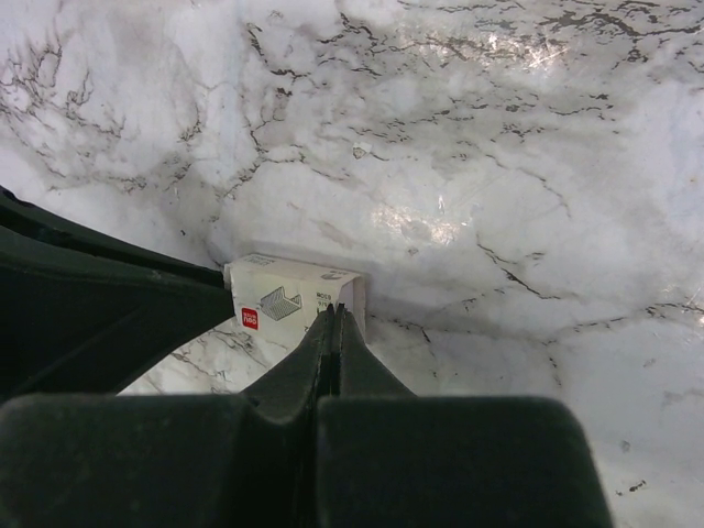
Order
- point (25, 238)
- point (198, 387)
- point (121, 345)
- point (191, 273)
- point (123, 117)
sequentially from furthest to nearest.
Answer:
point (198, 387) → point (123, 117) → point (191, 273) → point (121, 345) → point (25, 238)

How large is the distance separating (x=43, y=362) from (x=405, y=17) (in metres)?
0.156

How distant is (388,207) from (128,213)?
0.154 meters

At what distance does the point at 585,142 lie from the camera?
113mm

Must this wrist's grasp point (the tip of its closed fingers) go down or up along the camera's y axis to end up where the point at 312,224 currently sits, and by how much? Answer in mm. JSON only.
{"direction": "up", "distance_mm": 36}

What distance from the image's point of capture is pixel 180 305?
16.2 centimetres

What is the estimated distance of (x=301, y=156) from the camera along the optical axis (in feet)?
0.527

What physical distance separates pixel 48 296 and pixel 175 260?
5.1 cm

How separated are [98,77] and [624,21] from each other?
220 mm

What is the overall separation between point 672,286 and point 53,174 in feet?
1.005

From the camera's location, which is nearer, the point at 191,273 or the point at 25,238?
the point at 25,238

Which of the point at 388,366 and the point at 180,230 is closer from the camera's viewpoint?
the point at 388,366

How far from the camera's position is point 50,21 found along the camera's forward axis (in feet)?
0.708

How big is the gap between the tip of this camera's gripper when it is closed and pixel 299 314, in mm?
18

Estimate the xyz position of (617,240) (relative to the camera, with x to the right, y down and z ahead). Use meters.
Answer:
(0.071, -0.007, 0.116)

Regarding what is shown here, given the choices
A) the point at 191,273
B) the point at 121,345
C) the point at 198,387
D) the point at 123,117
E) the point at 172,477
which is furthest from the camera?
the point at 198,387

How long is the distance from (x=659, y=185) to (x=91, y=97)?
0.802 feet

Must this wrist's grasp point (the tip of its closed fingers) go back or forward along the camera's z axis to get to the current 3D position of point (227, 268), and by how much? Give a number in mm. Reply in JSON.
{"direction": "forward", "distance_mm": 23}

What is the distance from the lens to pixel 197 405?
0.112 feet

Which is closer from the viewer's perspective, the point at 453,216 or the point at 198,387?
the point at 453,216

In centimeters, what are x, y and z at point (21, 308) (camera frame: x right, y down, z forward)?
(-9.8, 1.2, 12.6)

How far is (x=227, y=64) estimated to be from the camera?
166 mm

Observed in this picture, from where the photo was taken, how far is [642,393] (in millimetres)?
123

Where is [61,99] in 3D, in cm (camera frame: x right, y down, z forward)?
(-15.8, -9.0, 23.0)

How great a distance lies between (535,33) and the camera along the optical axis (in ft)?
0.368

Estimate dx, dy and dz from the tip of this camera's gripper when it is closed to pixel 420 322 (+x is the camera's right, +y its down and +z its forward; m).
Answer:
(0.030, 0.000, 0.005)

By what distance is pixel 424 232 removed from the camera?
0.473 ft
